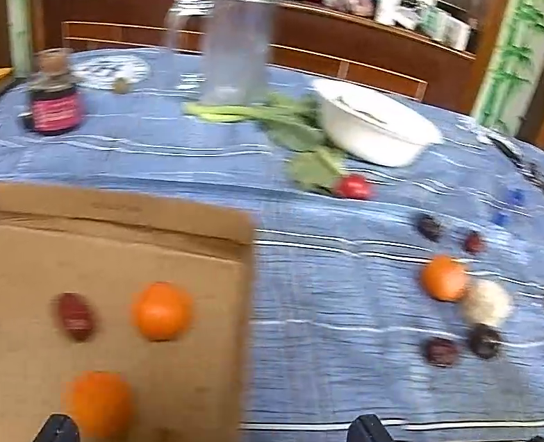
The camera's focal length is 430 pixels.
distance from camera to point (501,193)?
about 0.49 m
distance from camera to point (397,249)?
about 0.34 m
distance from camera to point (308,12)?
about 0.91 m
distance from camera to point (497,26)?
about 0.86 m
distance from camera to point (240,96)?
about 0.48 m
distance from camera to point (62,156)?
about 0.36 m
